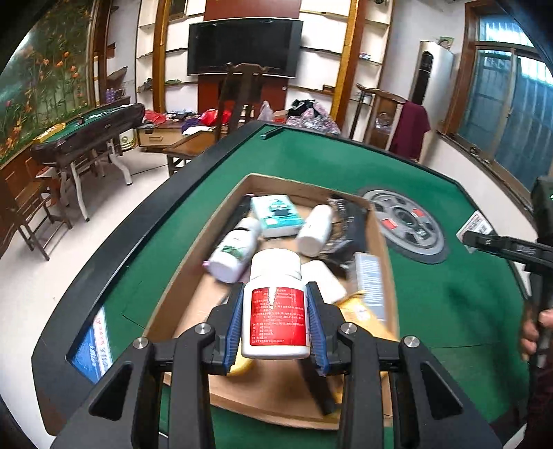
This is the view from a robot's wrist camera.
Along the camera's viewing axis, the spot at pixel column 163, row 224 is 276mm out.
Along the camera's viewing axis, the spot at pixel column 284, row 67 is 1650mm out.
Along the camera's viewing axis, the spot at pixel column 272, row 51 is 1543mm out.
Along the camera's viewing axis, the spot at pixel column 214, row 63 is 1681mm out.
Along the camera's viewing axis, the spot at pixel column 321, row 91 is 1832mm out.
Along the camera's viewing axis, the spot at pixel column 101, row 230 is 1190mm out.
